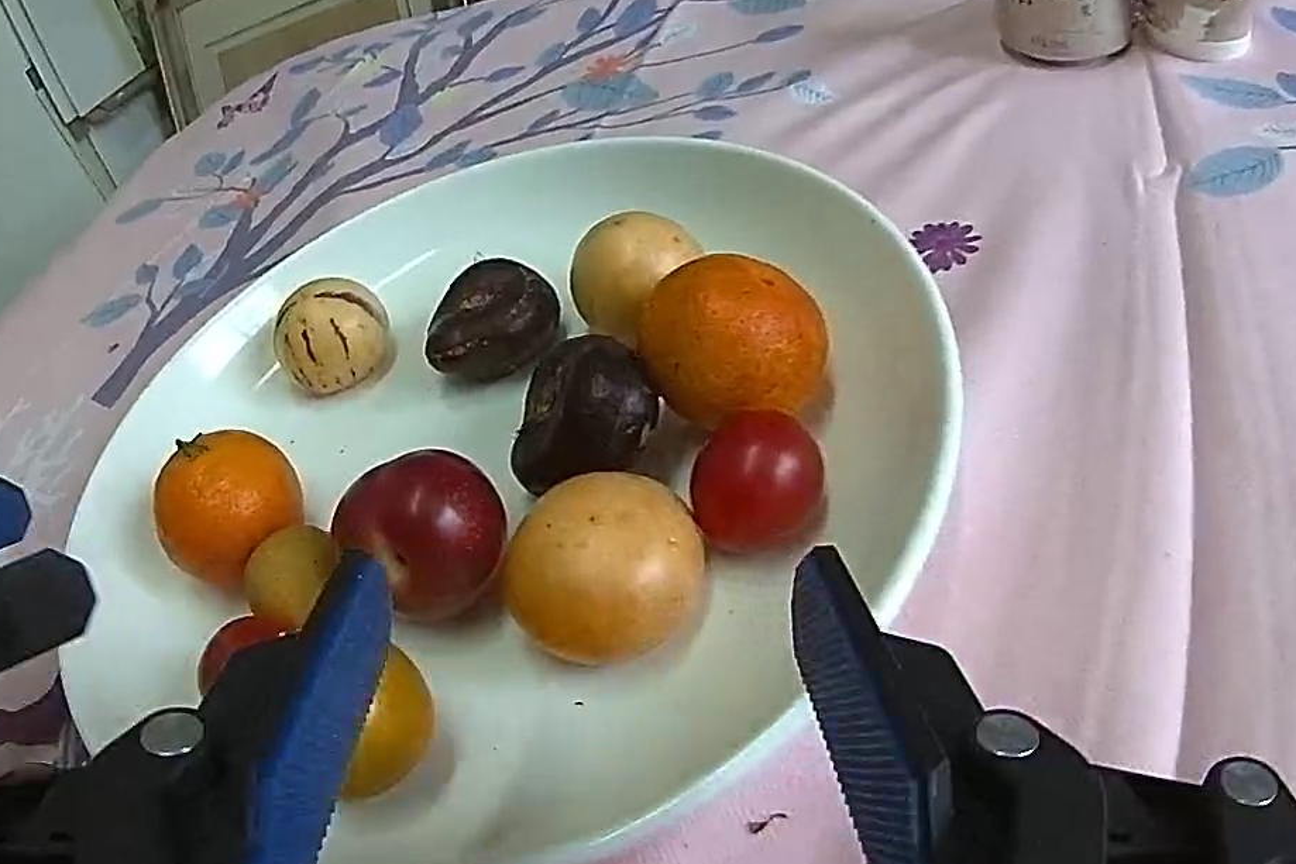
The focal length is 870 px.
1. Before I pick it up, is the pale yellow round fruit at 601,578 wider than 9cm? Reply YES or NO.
NO.
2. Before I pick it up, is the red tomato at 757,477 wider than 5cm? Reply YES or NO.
NO.
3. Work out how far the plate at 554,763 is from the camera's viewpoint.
About 16.5cm.
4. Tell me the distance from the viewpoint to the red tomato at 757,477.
Depth: 18.1cm.
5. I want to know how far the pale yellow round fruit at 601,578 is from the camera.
Somewhere near 17.1cm.
